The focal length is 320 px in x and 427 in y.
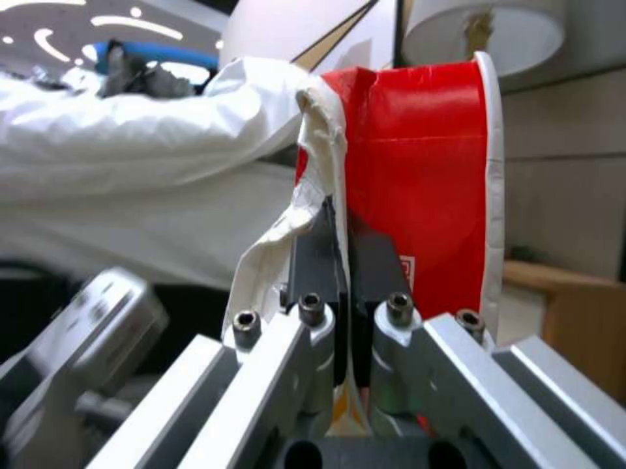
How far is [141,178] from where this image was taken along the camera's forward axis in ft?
1.704

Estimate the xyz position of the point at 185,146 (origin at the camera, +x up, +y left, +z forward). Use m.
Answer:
(0.112, 0.221, 0.543)

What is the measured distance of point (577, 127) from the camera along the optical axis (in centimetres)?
67.0

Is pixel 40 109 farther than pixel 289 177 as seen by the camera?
No

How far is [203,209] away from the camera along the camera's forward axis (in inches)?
23.16

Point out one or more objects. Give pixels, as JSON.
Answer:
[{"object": "packet", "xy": [418, 176]}]

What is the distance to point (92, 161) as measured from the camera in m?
0.474

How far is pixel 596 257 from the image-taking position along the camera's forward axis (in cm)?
63.6

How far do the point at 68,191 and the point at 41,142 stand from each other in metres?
0.059

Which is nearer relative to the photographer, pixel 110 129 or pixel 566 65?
pixel 110 129

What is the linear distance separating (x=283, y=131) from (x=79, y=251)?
390 millimetres

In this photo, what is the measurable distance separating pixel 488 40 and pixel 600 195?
0.338 m

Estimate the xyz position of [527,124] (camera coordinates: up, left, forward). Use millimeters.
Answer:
(198, -514, 759)

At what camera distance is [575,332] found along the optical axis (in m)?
0.468

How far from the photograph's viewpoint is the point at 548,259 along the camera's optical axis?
71.1 cm

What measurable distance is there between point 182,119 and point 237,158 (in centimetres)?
10.6

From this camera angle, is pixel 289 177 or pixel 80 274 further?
pixel 289 177

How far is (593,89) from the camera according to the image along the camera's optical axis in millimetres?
646
